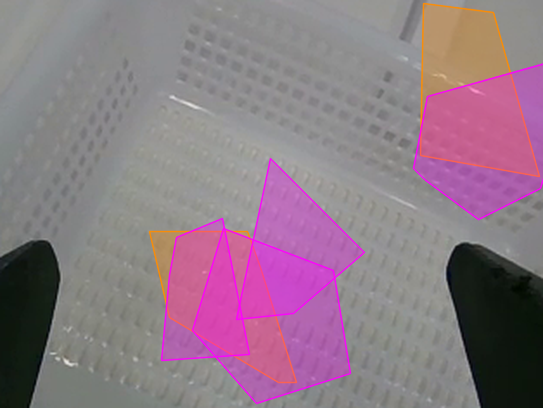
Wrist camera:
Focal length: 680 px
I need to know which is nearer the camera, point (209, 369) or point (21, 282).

Point (21, 282)

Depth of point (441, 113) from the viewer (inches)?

About 15.3 inches

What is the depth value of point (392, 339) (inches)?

About 16.6 inches

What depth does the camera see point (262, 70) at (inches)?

About 16.0 inches

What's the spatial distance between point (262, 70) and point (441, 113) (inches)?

About 4.3 inches

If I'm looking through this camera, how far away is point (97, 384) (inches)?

About 14.9 inches

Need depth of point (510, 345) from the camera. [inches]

About 4.7 inches

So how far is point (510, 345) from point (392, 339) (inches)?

About 12.2 inches

